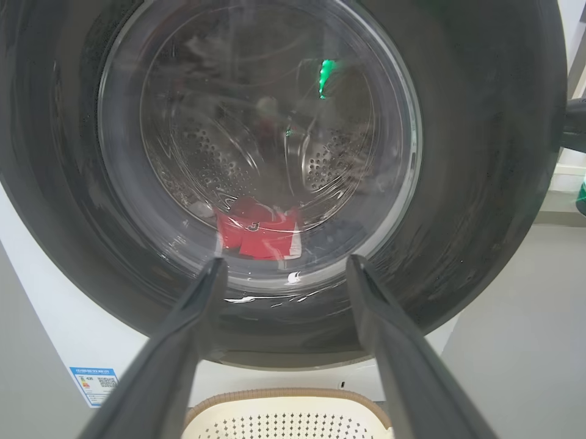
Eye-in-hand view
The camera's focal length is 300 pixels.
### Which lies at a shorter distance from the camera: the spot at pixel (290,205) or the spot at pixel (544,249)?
The spot at pixel (290,205)

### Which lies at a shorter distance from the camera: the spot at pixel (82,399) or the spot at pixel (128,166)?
The spot at pixel (128,166)

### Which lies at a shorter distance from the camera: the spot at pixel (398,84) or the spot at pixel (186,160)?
The spot at pixel (398,84)

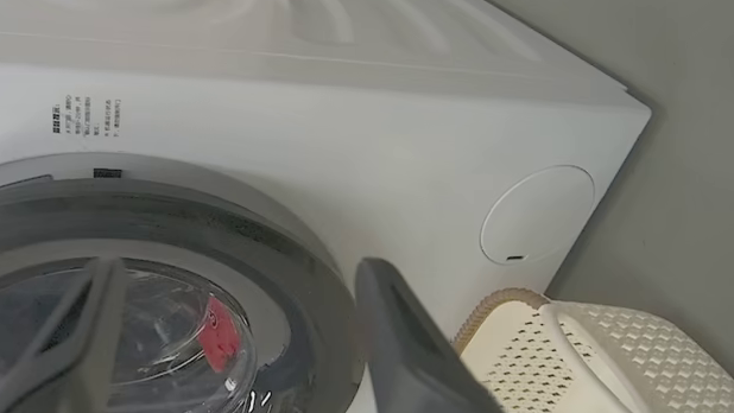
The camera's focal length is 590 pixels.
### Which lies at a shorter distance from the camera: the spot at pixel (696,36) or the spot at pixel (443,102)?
The spot at pixel (443,102)

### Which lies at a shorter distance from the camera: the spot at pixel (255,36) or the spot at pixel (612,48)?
The spot at pixel (255,36)

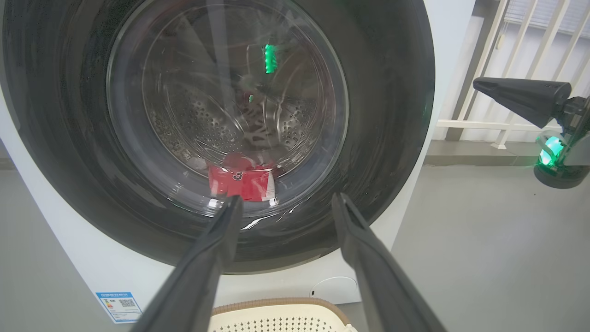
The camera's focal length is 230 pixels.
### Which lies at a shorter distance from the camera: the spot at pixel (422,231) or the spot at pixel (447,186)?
The spot at pixel (422,231)

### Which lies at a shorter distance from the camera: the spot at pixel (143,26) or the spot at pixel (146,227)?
The spot at pixel (143,26)

